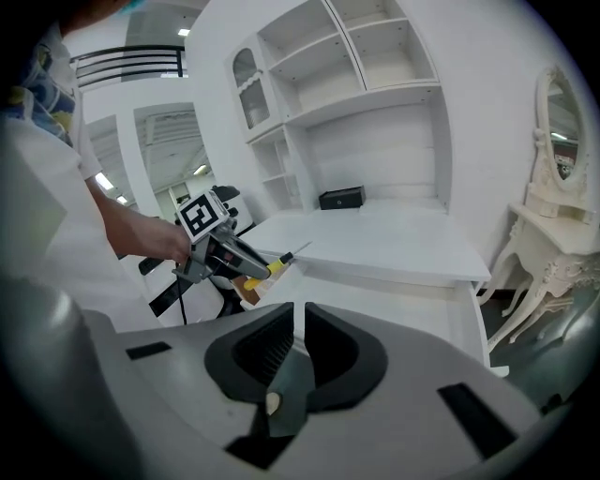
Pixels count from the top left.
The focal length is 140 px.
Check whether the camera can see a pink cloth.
no
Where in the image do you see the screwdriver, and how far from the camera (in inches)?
(278, 263), 10.6 inches
